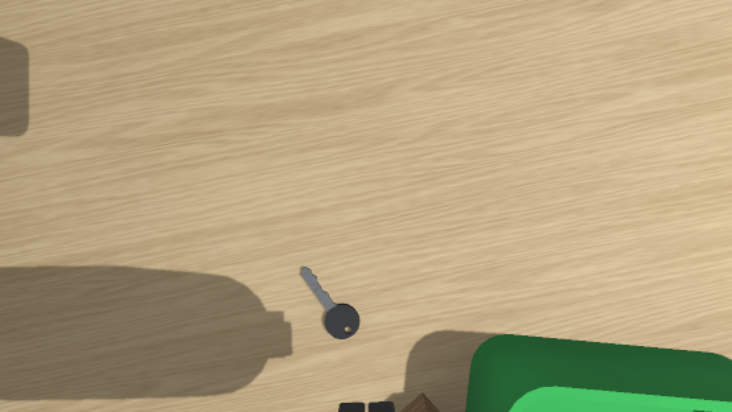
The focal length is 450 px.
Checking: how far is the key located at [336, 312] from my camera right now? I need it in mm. It's 247 mm away.
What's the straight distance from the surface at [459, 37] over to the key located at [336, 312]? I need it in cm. Roughly 16.4 cm.
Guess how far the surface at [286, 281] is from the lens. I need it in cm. Somewhere near 25.0 cm.
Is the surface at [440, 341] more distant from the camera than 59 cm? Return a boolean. false
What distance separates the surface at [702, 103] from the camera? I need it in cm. I'd say 24.1 cm.
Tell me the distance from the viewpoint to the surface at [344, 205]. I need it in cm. That's 24.7 cm.
